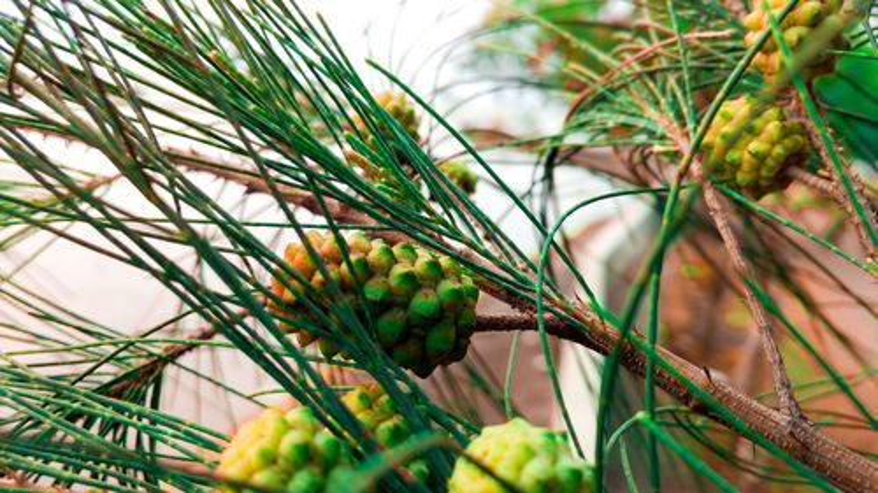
Find out if the brown branch located at (754, 302) is farther than 50 millimeters from the camera
Format: JSON
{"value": true}

What depth does the camera see the yellow-green cone located at (390, 293) at, in mm? Format: JSON
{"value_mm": 80}

between the surface at (385, 330) and the surface at (787, 162) which is further from camera
Format: JSON
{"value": "surface at (787, 162)"}

Compared with the surface at (766, 172), is the surface at (385, 423) farther from the camera? Format: JSON
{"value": false}

Between the surface at (385, 423) and the brown branch located at (754, 302), what's the distance, in mm? Format: JSON
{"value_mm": 44}

